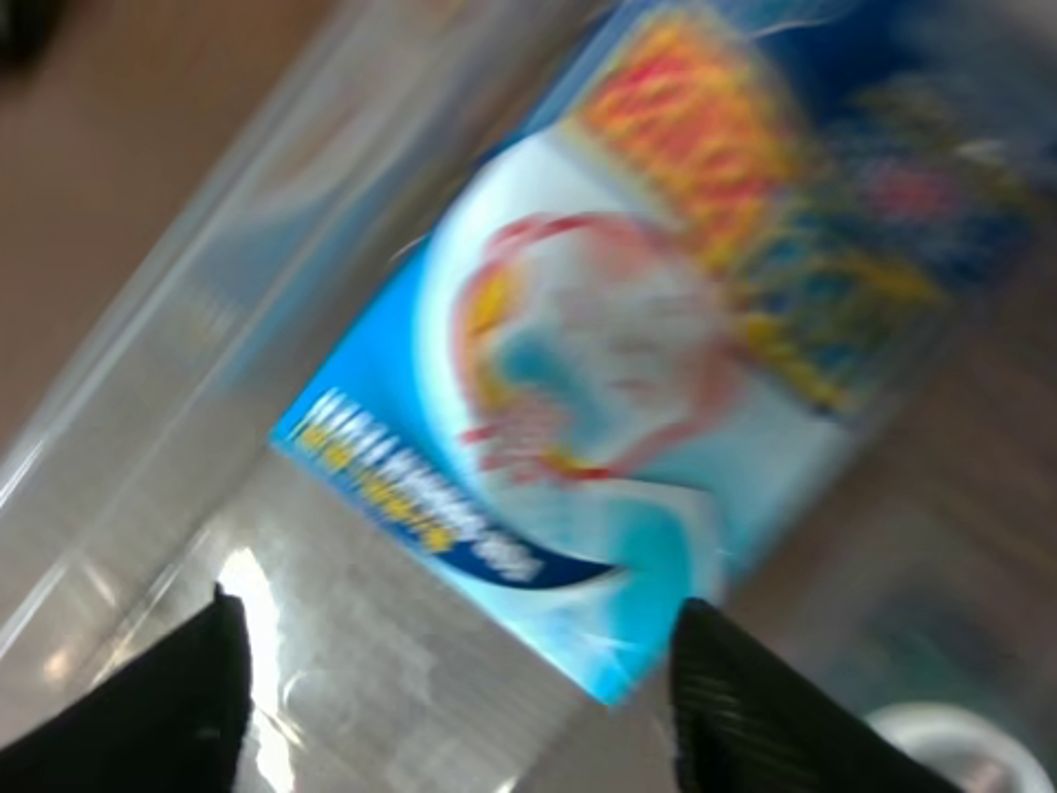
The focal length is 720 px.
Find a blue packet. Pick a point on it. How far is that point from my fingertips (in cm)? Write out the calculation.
Where the fingertips would meet: at (458, 655), depth ≈ 9.5 cm
Blue packet: at (778, 177), depth ≈ 15.5 cm
Forward = object depth − fingertip depth = 15.5 − 9.5 = 6.0 cm
Right of the fingertips ≈ 7.0 cm
Down from the fingertips ≈ -8.2 cm
Straight-line distance = √(forward² + right² + down²) = √(6.0² + 7.0² + (-8.2)²) = 12.3 cm
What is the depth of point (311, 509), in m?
0.20
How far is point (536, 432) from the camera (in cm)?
16.0
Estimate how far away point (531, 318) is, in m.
0.16
